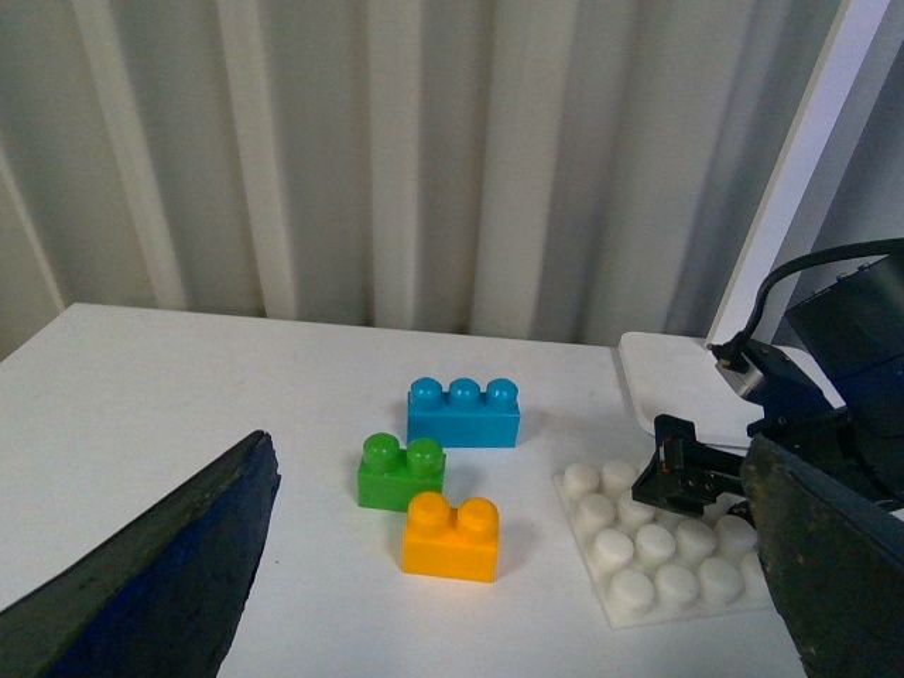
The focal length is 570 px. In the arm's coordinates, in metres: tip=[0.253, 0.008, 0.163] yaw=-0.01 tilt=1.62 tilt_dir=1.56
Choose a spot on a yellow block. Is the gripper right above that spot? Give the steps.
Yellow block: pixel (449, 543)
Going straight down, the gripper lands: below the picture
Gap right in the picture ≈ -0.003 m
Gap up in the picture ≈ 0.189 m
Picture right, in the arm's axes = (cos(yaw), sin(yaw)) = (cos(-0.01), sin(-0.01)) = (1.000, -0.010)
Picture up, in the arm's axes = (-sin(yaw), cos(yaw)) = (0.010, 1.000)
Move = gap right * picture right + gap up * picture up = -0.003 * (1.000, -0.010) + 0.189 * (0.010, 1.000) = (-0.001, 0.189) m
New position = tip + move = (0.253, 0.008) + (-0.001, 0.189) = (0.252, 0.197) m
Length of the move = sqrt((-0.001)^2 + 0.189^2) = 0.189 m
Lined up (within 0.02 m)? 0.189 >= 0.02, so no
